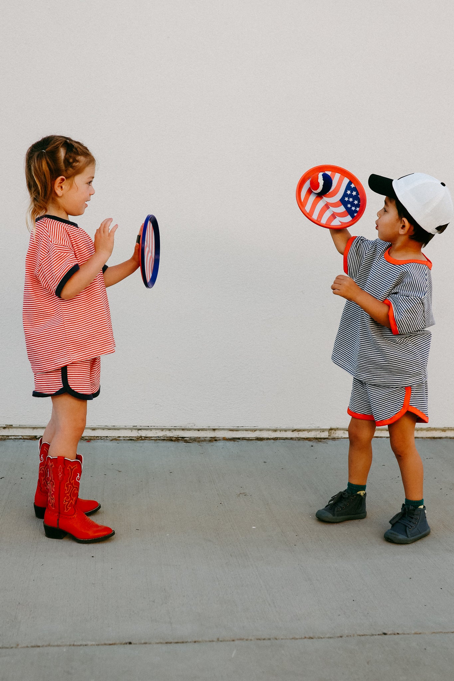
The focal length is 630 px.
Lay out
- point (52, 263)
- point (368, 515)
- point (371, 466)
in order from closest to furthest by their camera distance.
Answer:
point (52, 263) < point (368, 515) < point (371, 466)

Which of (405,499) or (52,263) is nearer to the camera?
(52,263)

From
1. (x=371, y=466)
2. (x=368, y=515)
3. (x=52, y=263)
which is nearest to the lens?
(x=52, y=263)

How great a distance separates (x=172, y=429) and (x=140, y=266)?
1.38m

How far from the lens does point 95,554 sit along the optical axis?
7.55 feet

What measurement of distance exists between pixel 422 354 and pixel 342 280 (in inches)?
18.8

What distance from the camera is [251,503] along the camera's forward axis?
2822 millimetres

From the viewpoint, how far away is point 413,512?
101 inches

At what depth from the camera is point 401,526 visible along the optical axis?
254 cm

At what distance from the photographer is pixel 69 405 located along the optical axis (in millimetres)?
2414

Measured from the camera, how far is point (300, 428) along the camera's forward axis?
374cm

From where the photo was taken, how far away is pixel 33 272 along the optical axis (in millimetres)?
2408

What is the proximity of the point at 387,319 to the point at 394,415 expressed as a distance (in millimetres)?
386

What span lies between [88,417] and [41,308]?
1.27 m

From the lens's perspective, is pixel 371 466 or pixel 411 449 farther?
pixel 371 466

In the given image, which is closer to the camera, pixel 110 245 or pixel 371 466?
pixel 110 245

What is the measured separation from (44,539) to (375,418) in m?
1.39

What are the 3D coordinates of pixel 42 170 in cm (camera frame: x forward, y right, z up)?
(237, -70, 64)

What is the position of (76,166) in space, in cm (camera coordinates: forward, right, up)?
(238, -57, 66)

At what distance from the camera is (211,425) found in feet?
12.0

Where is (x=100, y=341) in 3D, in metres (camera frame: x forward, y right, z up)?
(2.43, -0.49, -0.01)

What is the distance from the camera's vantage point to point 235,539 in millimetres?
2477

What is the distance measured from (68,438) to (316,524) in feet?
3.59
